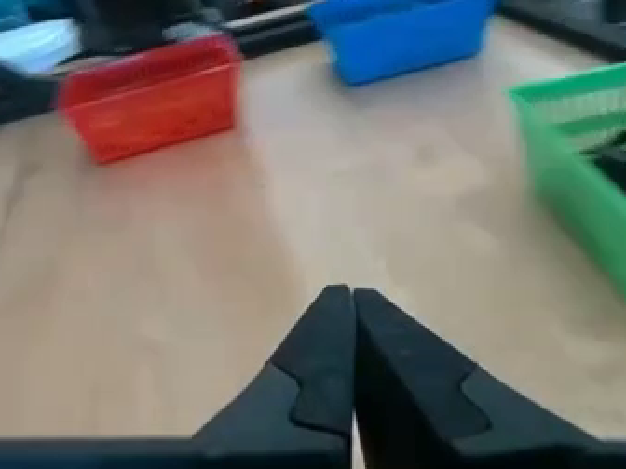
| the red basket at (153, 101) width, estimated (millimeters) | 138 |
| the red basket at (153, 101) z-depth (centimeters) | 49 |
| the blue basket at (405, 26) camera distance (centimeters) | 52 |
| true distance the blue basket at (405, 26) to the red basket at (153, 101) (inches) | 9 |
